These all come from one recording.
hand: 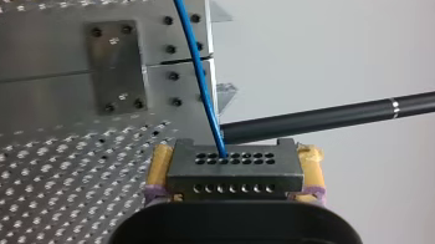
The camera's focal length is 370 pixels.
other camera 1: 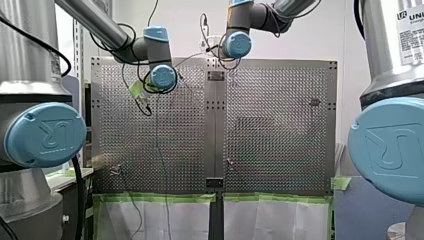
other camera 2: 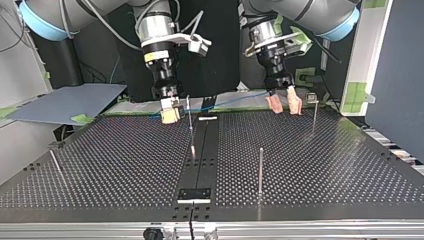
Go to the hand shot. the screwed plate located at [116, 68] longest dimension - 97 mm
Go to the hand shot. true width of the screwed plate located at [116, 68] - 53 mm
